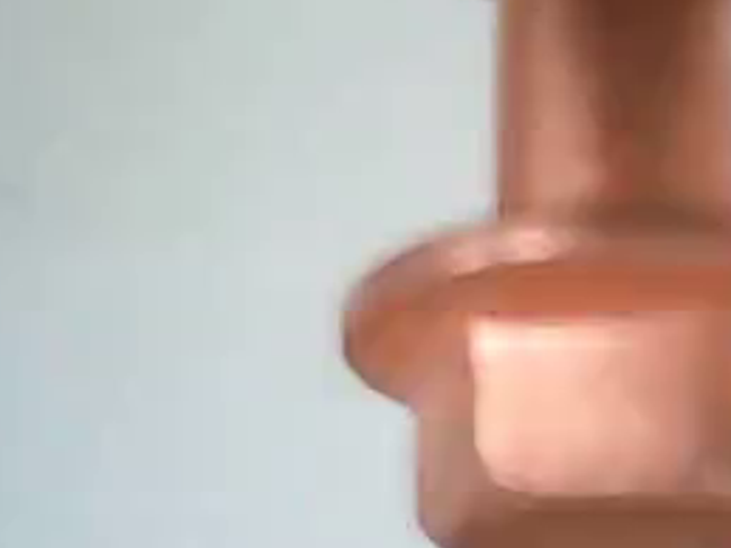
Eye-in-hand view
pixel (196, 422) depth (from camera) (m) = 0.195
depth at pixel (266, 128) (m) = 0.186
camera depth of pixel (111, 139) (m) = 0.181
